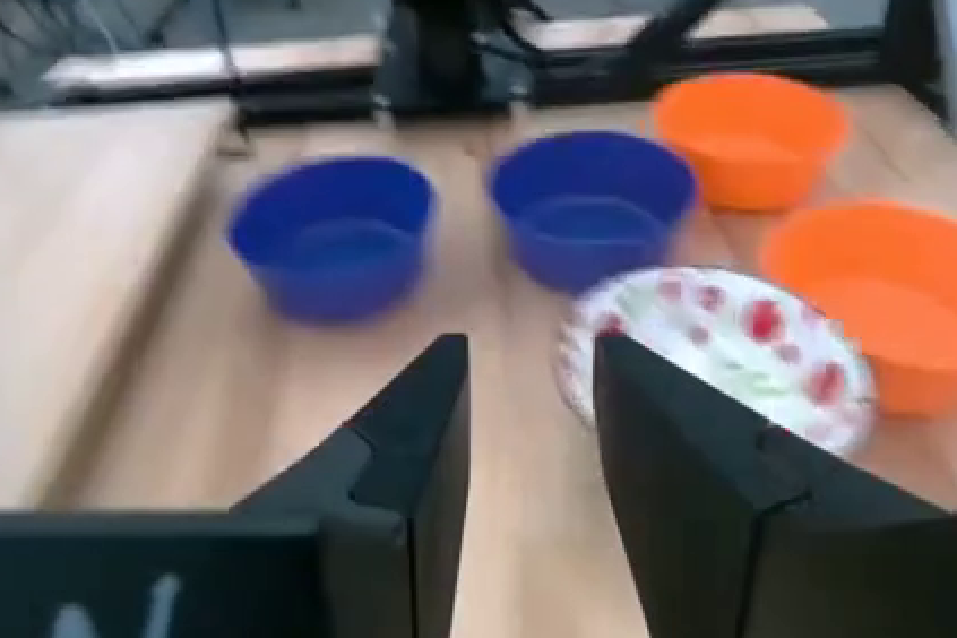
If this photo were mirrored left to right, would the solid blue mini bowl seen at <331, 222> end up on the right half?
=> Yes.
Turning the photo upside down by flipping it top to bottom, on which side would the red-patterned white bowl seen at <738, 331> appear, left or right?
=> Right.
